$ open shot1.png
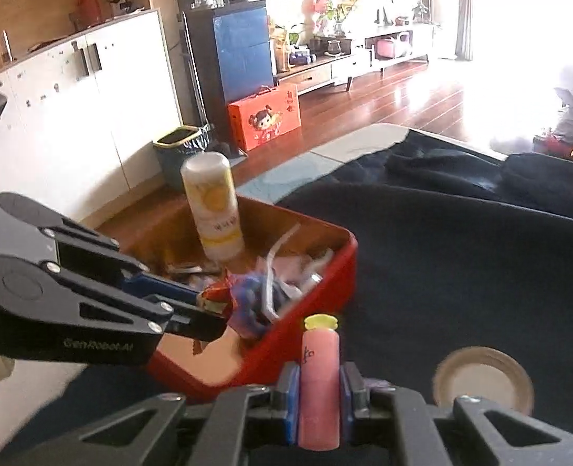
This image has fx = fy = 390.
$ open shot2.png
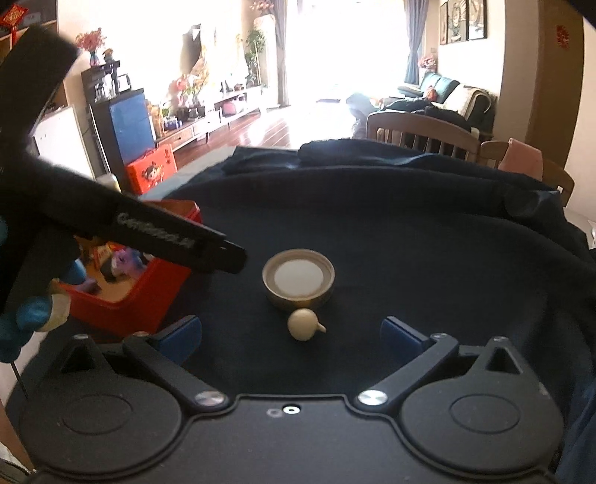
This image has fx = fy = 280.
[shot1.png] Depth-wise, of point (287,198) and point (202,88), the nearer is point (287,198).
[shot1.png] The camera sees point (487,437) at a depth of 0.06 metres.
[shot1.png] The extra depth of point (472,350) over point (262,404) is 0.17 metres.
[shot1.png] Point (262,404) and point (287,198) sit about 0.41 metres from each other.
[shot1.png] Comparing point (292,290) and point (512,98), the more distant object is point (512,98).
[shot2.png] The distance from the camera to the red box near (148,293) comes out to 0.25 metres.
